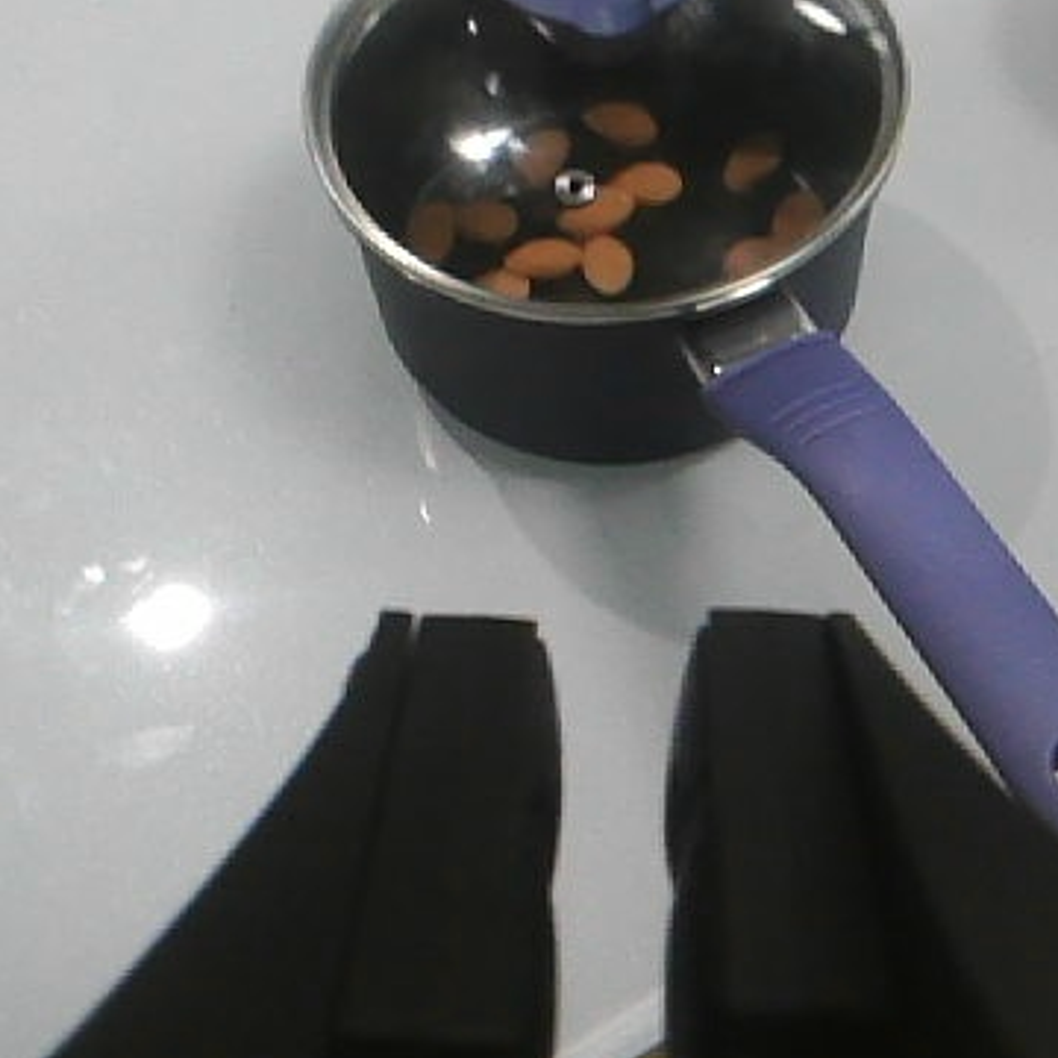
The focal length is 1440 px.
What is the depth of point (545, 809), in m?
0.094
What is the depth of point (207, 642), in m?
0.418
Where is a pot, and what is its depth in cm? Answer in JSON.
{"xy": [606, 107], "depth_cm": 51.5}
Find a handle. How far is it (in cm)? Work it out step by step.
Position in the image: (1003, 656)
Edge pixels: (927, 664), (1031, 582)
Size in the image = √((1031 - 927)² + (664 - 582)²) = 132 px
True size ≈ 2.8 cm
Distance = focal length × true size / size in the image = 1440 × 2.8 / 132 = 30.5 cm
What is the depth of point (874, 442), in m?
0.331
